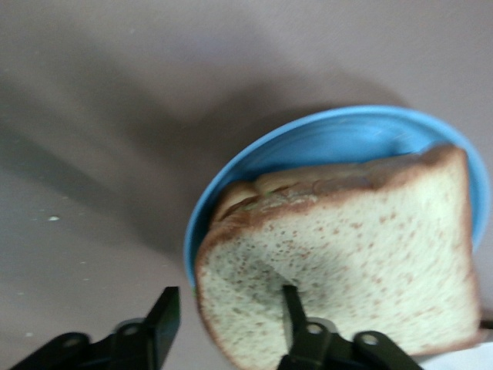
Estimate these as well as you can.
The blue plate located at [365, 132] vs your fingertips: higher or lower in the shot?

Higher

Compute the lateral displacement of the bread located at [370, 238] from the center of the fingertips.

6.9 centimeters right

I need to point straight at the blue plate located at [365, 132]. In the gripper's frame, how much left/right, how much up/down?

7.9 centimeters right, then 9.4 centimeters up

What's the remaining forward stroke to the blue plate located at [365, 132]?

Roughly 2.0 centimeters

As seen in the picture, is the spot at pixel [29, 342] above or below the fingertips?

Below

